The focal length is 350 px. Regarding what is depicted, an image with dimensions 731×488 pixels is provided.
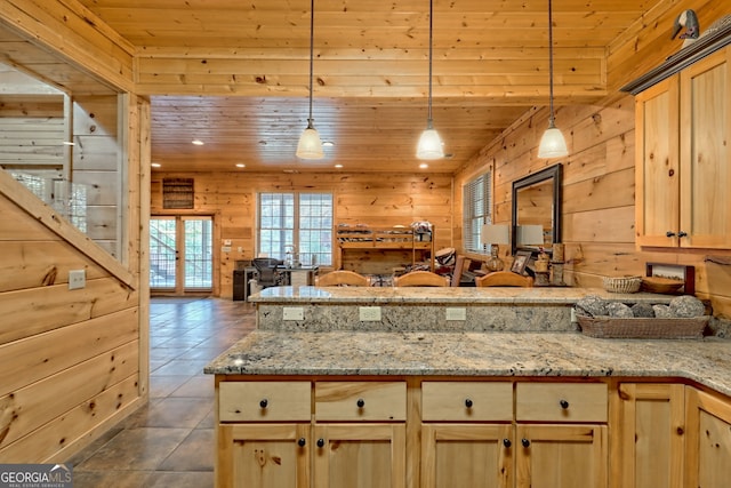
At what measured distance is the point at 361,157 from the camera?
5938 millimetres

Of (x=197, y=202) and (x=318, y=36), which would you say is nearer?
(x=318, y=36)

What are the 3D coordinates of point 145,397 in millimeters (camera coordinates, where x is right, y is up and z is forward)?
(-1729, -1204, 2783)

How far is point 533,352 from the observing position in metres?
1.55

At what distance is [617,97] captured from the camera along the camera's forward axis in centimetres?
239

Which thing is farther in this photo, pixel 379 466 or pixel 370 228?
pixel 370 228

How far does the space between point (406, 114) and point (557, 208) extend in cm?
187

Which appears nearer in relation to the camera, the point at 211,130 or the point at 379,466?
the point at 379,466

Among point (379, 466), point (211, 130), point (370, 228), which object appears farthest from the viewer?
point (370, 228)

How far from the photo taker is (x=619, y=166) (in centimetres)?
237

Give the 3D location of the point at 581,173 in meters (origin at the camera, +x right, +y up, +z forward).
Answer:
(1.70, 0.56, 2.79)

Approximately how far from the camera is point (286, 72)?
2.57 meters

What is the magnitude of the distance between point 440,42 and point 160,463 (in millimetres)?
3221

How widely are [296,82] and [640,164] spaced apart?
2.20m

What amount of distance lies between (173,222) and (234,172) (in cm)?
174

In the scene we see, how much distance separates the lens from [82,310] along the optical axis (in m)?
2.19

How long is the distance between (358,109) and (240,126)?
1604 millimetres

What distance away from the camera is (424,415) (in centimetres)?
136

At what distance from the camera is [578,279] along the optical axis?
9.30ft

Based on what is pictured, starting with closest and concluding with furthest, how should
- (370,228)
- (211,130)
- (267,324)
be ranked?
(267,324) < (211,130) < (370,228)

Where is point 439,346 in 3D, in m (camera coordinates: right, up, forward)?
(0.34, -0.47, 1.62)

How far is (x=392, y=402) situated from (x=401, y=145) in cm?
441

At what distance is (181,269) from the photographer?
7.56m
